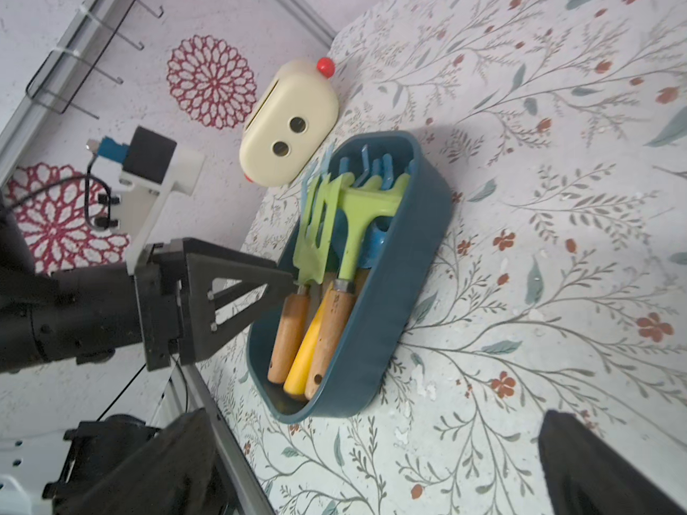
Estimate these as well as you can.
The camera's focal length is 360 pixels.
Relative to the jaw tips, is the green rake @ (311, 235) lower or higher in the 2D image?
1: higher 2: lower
1
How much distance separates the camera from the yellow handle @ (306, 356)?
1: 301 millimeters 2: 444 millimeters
1
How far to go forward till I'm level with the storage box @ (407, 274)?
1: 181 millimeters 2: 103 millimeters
1
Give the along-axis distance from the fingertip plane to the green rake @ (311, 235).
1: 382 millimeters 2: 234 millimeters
2
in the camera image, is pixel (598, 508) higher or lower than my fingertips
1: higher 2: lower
2
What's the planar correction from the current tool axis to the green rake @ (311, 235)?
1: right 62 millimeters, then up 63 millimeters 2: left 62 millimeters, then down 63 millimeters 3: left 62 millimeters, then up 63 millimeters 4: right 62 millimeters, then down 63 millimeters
2
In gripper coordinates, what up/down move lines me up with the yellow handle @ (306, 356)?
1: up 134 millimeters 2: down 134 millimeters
2
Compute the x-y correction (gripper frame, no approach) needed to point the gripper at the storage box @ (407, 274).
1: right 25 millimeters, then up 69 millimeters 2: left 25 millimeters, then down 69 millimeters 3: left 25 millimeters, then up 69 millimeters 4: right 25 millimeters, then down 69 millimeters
4
